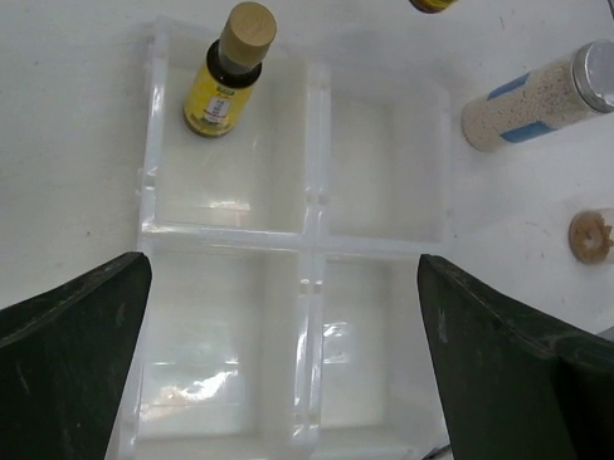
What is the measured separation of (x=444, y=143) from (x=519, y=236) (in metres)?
0.183

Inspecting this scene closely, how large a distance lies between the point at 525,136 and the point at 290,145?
0.770 feet

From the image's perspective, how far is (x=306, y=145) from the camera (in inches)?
14.15

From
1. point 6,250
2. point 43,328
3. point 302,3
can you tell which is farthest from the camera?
point 302,3

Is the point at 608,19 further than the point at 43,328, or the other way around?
the point at 608,19

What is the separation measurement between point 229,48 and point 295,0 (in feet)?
0.691

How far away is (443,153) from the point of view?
1.340 feet

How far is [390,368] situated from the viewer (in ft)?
1.470

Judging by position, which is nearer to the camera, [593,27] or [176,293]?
[176,293]

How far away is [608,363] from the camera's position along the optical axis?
0.068 metres

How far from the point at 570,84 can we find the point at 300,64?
0.218 metres

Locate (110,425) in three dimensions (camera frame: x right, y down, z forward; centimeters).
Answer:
(-4.9, 4.9, 12.4)

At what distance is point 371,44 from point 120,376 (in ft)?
1.423

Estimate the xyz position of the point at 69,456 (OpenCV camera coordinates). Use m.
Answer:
(-0.049, 0.047, 0.103)

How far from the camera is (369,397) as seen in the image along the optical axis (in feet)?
1.465

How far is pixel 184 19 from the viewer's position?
1.364 feet

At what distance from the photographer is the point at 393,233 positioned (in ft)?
1.537

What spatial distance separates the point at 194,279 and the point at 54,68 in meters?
0.199

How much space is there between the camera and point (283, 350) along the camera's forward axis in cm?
36.4

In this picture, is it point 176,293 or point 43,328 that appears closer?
point 43,328

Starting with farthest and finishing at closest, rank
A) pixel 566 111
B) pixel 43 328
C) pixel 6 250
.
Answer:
pixel 566 111 > pixel 6 250 > pixel 43 328

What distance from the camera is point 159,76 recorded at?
327 millimetres

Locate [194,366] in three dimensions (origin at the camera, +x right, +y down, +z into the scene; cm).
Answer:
(-8.9, 10.8, 39.4)
